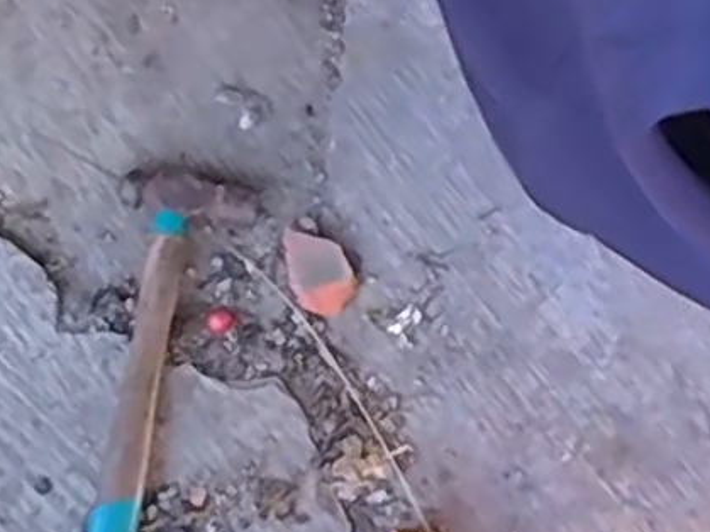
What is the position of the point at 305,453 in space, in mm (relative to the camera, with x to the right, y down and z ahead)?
(-28, 105, 579)

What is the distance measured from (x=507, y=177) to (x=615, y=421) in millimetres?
151

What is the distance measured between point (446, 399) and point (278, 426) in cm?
9.6

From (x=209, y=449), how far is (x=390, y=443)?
102mm

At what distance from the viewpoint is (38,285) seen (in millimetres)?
585

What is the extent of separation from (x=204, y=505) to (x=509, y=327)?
0.20m

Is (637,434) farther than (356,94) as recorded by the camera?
No

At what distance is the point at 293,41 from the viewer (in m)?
0.65

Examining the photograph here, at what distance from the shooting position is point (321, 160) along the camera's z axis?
0.63 meters

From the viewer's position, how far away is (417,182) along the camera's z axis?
624mm

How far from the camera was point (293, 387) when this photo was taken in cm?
59.3

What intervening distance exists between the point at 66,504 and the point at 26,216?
17.1 centimetres

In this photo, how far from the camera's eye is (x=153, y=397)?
571mm

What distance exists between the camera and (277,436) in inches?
22.91

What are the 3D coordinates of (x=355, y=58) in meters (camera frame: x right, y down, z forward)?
(-0.001, -0.126, 0.646)

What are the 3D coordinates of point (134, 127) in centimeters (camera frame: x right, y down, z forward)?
(-13.3, -8.3, 62.3)

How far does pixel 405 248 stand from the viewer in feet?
2.02

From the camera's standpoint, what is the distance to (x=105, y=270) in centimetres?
59.9

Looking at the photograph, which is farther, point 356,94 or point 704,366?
point 356,94

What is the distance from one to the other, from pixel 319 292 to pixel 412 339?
0.06 m
